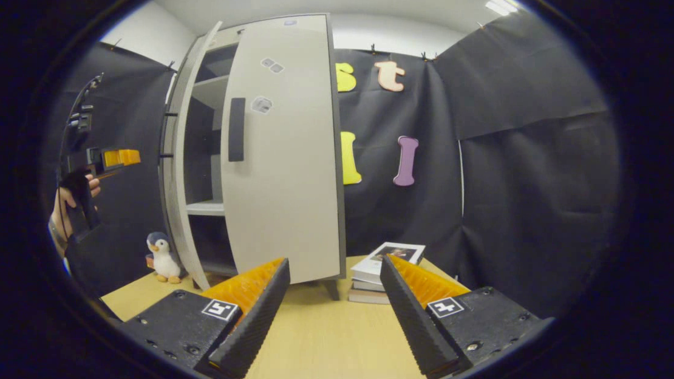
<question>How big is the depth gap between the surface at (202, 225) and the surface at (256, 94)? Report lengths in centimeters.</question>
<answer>23.8 cm</answer>
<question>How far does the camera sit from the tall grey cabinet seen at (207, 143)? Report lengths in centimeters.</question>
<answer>63.9 cm</answer>
